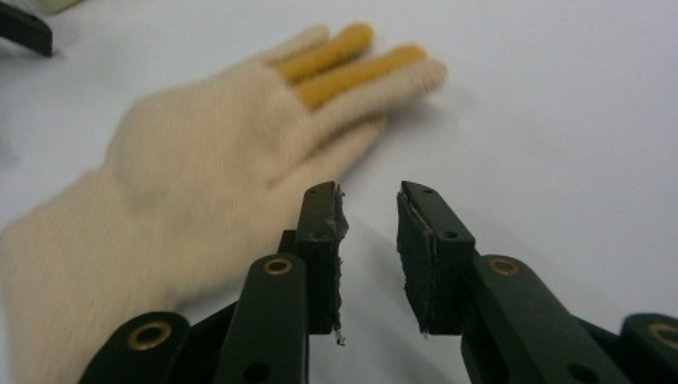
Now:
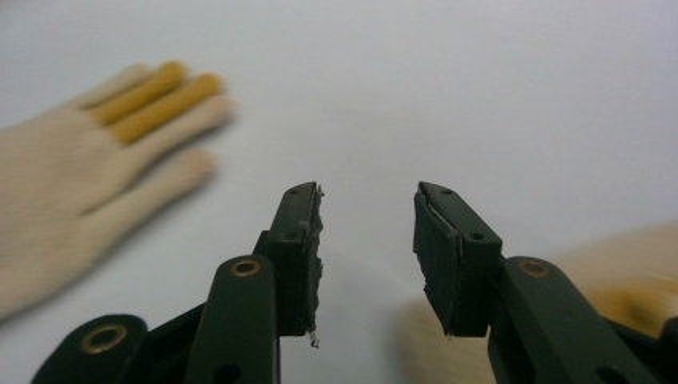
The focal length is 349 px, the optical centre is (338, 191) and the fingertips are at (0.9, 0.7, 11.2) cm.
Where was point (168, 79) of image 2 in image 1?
[358, 40]
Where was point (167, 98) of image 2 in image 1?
[361, 61]
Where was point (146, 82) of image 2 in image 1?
[333, 41]
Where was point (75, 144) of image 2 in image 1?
[262, 102]
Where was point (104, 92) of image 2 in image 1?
[289, 48]
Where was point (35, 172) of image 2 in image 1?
[219, 128]
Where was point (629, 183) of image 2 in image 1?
out of view
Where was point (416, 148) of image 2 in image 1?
out of view
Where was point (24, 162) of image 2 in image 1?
[209, 116]
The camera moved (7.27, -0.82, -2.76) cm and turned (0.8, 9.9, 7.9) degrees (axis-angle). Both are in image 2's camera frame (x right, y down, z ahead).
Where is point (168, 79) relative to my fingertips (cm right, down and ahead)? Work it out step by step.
In image 1: (358, 40)
Lens distortion: small
Without the rotation = (358, 40) rotated by (-0.8, -9.9, -7.9) degrees = (277, 47)
Disparity in x = 277 - 168 = 109 px
Pixels from centre = 277 - 338 = -61 px
Depth = (focal length · move right - pixels from centre · move ahead) / disparity = (349 · 7.27 - (-61) · (-2.76)) / 109 = (2537.23 - 168.36) / 109 = 2368.87 / 109 = 21.7 cm
Right of the camera = (x - centre x) · depth / focal length = (168 - 338) · 21.7 / 349 = -10.6 cm
Down from the camera = (y - centre y) · depth / focal length = (79 - 191) · 21.7 / 349 = -7.0 cm
From the fingertips = (right, down, depth) - fingertips = (-10.6, -7.0, 21.7) - (0.9, 0.7, 11.2) = (-11.5, -7.7, 10.5) cm
Between the fingers? no
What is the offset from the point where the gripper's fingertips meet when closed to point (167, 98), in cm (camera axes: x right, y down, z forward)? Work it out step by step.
In image 1: (361, 61)
Lens distortion: small
Without the rotation = (361, 61) rotated by (-0.8, -9.9, -7.9) degrees = (283, 68)
Disparity in x = 283 - 167 = 116 px
Pixels from centre = 283 - 338 = -55 px
Depth = (focal length · move right - pixels from centre · move ahead) / disparity = (349 · 7.27 - (-55) · (-2.76)) / 116 = (2537.23 - 151.8) / 116 = 2385.43 / 116 = 20.6 cm
Right of the camera ≈ -10.2 cm
Down from the camera ≈ -5.6 cm
From the fingertips = (right, down, depth) - fingertips = (-10.2, -5.6, 20.6) - (0.9, 0.7, 11.2) = (-11.1, -6.3, 9.4) cm
Between the fingers? no
